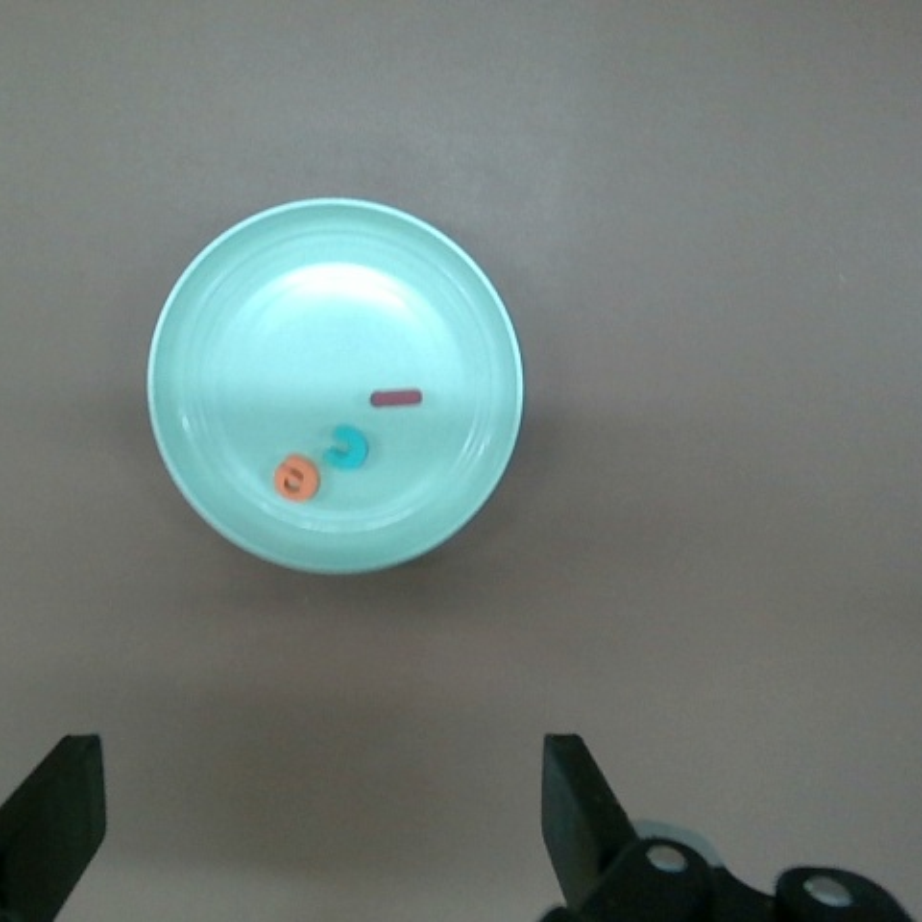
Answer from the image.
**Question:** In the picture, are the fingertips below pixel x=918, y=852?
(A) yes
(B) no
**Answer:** (B) no

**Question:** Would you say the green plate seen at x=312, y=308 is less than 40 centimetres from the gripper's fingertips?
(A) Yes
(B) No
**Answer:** (A) Yes

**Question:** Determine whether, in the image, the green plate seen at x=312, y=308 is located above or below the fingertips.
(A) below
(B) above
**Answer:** (B) above

